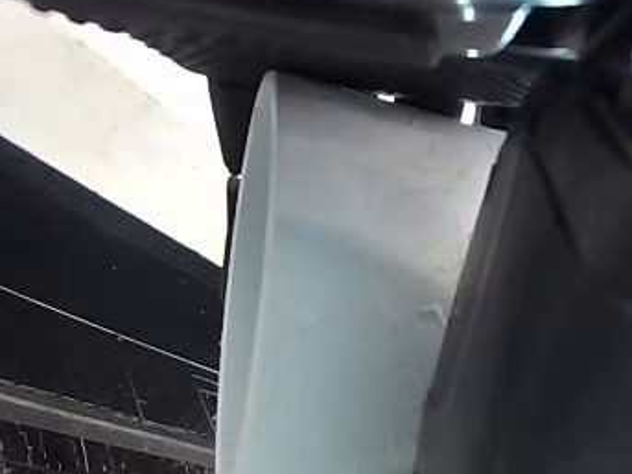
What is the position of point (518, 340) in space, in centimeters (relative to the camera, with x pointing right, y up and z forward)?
(2.2, -1.1, 5.7)

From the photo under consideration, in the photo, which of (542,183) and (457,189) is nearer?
(542,183)

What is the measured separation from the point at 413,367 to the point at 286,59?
4.6 centimetres

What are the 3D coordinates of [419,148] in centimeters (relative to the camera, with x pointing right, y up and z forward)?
(1.5, 1.3, 8.3)

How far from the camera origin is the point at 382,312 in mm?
80

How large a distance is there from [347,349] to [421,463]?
19 mm

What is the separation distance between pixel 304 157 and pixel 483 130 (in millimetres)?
27

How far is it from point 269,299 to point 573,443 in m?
0.045

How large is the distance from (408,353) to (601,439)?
31mm

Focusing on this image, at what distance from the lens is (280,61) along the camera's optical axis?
7.7cm

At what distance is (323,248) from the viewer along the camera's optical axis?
0.265 feet

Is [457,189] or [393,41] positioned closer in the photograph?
[393,41]

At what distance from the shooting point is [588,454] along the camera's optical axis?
0.186 feet

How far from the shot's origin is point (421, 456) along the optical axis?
0.259 ft

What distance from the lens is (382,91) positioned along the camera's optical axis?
0.276 ft

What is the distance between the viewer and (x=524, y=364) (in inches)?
2.26

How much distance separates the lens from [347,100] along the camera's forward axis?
0.275ft

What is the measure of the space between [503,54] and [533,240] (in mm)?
22

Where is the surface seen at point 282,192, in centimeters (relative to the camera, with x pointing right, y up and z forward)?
(-0.4, 0.6, 8.0)

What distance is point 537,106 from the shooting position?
0.184 feet

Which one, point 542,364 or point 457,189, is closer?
point 542,364
